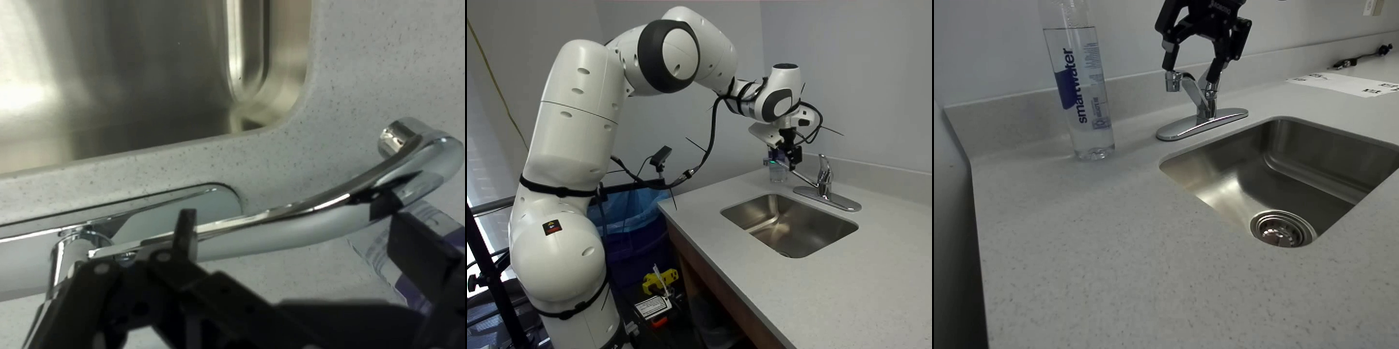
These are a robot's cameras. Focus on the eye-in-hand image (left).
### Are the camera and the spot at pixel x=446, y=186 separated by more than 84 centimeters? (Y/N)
N

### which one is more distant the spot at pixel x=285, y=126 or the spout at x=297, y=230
It's the spot at pixel x=285, y=126.

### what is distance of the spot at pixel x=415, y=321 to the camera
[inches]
I'd estimate 3.5 inches.

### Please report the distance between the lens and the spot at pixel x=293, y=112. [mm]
288 millimeters.

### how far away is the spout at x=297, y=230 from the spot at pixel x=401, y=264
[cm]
Roughly 4.4 centimeters in a straight line.

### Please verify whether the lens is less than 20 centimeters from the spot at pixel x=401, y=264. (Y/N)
Y

